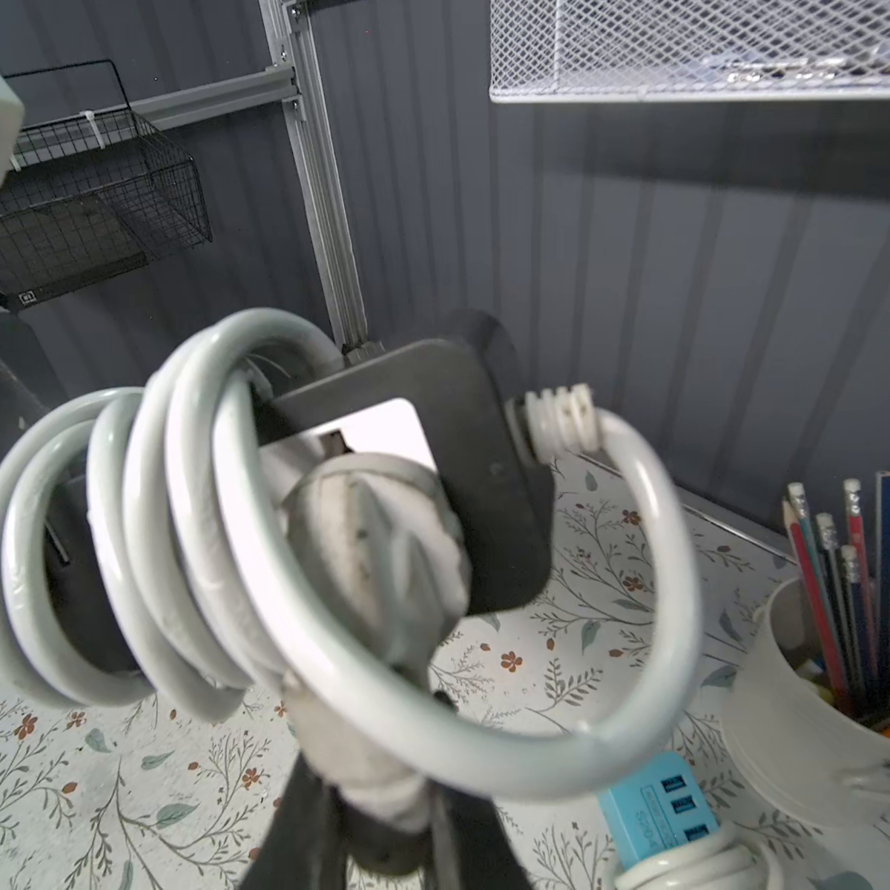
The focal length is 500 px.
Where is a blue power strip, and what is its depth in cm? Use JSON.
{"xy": [658, 813], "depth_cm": 27.1}
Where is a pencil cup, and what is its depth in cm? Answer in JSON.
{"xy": [816, 765], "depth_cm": 27.3}
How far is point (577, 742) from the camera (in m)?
0.064
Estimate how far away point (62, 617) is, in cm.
11.1
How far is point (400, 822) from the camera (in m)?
0.064
